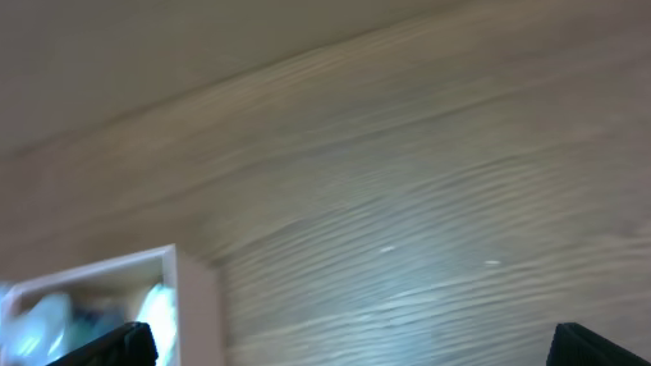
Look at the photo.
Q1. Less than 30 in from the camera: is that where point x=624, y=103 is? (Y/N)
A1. Y

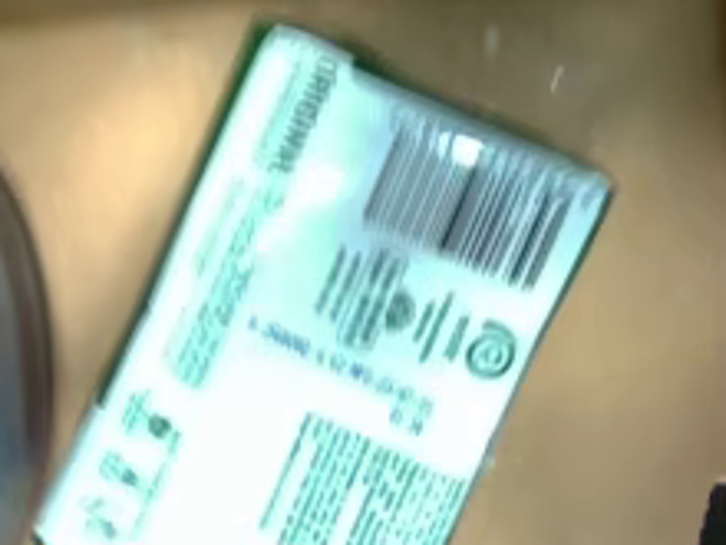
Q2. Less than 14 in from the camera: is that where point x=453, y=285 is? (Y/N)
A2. Y

